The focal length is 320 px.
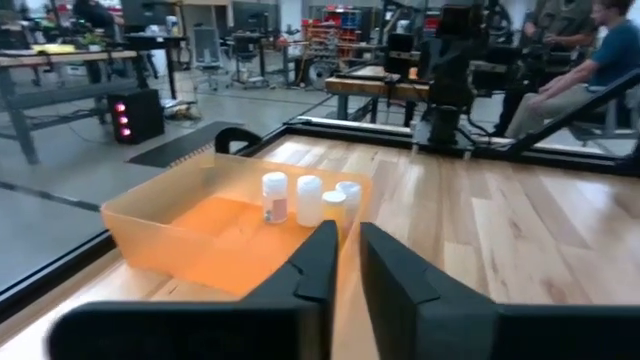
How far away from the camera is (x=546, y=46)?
1.313m

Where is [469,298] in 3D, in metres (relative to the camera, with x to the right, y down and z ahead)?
(0.027, 0.021, 0.060)

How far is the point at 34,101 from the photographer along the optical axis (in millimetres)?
3006

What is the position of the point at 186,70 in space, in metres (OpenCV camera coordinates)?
(-2.005, -1.655, 4.756)

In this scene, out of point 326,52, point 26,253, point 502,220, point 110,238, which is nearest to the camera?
point 110,238

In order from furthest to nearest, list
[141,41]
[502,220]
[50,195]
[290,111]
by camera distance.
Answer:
[290,111] > [141,41] > [50,195] > [502,220]

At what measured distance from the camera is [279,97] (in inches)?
182.81

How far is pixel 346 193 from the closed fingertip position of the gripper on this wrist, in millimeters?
281

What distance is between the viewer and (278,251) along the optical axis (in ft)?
1.247

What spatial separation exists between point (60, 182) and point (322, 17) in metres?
3.495

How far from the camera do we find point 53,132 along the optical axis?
3685mm

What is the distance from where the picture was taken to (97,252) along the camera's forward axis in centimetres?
35.3

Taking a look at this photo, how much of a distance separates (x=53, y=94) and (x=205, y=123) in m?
1.478

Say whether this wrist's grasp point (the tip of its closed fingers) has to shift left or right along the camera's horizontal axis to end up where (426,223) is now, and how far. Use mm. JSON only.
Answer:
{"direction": "right", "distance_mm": 133}

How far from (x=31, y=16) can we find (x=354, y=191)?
13.378 feet

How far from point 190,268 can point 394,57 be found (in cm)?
43.3

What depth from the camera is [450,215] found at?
46.7 centimetres

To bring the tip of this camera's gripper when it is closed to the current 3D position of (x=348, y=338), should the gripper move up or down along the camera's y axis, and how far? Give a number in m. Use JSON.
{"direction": "down", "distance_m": 0.115}

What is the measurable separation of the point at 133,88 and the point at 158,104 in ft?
1.609

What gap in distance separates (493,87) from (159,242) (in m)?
0.489

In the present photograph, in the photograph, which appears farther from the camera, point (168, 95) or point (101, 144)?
point (168, 95)

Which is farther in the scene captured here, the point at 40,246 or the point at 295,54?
the point at 295,54

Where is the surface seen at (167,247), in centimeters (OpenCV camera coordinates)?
(-15.1, 6.3, 31.4)

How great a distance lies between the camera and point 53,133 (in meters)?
3.650

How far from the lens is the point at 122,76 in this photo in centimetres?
375.5

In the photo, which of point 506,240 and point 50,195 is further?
point 50,195

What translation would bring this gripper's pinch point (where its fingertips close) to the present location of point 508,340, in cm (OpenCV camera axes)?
(1.1, -0.1, -7.3)
